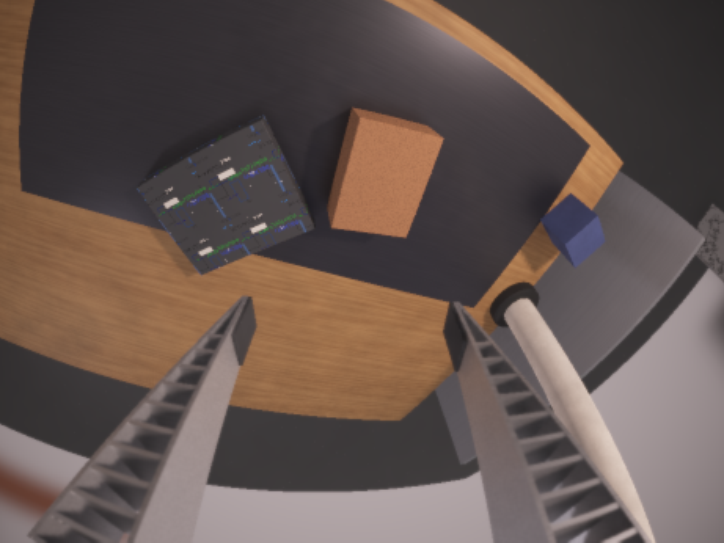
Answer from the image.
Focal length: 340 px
Input: Determine which is closer to the fingertips between the box seen at [382, 173] and the block seen at [574, 229].
Output: The box.
Input: Up-down offset from the TCP line to pixel [151, 82], per the wrist camera? Roughly is fine. Don't use digits.
Output: Up eleven centimetres.
Input: Which way, and how far, should the hand shift sideways to be centered on the box seen at [228, 198]? Roughly is fine. Don't use digits.
Output: Left twelve centimetres.
Input: quick check: pixel [460, 276] left or right of the tool tip
Output: Right.
Input: What's the remaining forward stroke to the box seen at [228, 198]? Roughly is fine. Don't use digits.
Output: Twenty centimetres.
Input: Work out how far the gripper fingertips are from pixel [220, 298]. Roughly is fine. Don't use digits.
Output: Thirty-five centimetres.
Input: For pixel [151, 82], what's the left/right correction for the gripper? Roughly is fine. Don't use digits.
Output: Left nineteen centimetres.
Input: how far do I still have to push forward to be even with pixel [151, 82]
Roughly is fine. Don't use digits.
Output: Nineteen centimetres.
